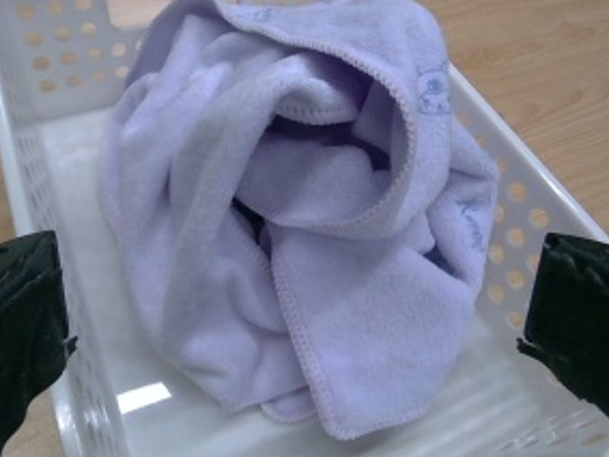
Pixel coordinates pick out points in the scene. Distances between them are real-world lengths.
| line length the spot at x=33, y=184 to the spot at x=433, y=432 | 0.21m |
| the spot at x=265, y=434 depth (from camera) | 0.21m |
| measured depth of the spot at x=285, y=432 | 0.21m |
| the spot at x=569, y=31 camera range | 0.45m |
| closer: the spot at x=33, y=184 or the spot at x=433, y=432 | The spot at x=33, y=184 |
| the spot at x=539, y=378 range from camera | 0.24m |
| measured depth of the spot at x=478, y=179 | 0.22m |
